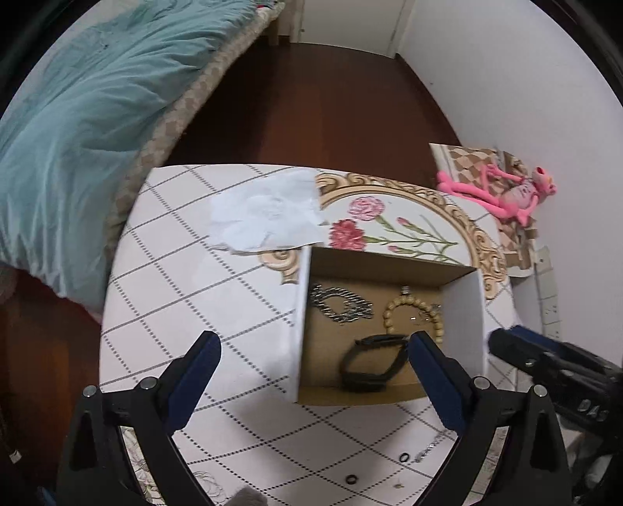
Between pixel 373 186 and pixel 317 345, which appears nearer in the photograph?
pixel 317 345

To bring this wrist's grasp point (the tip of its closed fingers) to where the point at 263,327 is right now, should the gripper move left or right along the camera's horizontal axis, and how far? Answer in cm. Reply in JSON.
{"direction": "left", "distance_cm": 4.9}

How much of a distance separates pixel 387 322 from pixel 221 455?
9.04 inches

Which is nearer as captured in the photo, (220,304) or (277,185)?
(220,304)

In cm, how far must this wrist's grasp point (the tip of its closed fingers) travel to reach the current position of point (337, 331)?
11.1

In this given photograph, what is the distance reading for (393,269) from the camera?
0.721 ft

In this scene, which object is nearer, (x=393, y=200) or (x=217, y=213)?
(x=217, y=213)

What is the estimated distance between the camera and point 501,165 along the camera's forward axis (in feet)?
2.111

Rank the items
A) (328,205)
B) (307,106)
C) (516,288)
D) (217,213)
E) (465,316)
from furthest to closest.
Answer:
(307,106)
(516,288)
(328,205)
(217,213)
(465,316)

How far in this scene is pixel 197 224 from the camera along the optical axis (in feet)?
0.837

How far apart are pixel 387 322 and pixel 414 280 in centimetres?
5.5

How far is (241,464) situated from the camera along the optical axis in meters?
0.173

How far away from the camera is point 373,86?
118.6 cm

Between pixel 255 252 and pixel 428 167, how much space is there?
1.046 metres

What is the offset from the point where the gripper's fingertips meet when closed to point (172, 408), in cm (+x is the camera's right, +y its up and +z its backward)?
(-4.7, -1.4, 7.1)

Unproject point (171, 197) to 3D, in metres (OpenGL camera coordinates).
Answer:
(-0.184, 0.087, -0.263)

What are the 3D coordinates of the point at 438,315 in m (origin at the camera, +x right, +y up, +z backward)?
(0.146, -0.060, -0.247)

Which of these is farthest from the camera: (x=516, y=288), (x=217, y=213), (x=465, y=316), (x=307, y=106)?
(x=307, y=106)

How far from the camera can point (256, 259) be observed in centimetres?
25.0

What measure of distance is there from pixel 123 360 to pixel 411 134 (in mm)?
1367

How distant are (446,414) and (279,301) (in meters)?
0.193

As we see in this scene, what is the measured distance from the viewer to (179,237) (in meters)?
0.247

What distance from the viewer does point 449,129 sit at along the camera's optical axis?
40.90 inches

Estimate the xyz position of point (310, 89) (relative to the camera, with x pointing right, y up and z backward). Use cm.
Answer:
(-1.3, 98.4, -108.0)

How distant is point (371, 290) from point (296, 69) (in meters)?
1.597

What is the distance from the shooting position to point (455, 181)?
642 mm

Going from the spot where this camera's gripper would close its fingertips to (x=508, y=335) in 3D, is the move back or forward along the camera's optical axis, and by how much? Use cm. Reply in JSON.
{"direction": "back", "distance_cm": 2.0}
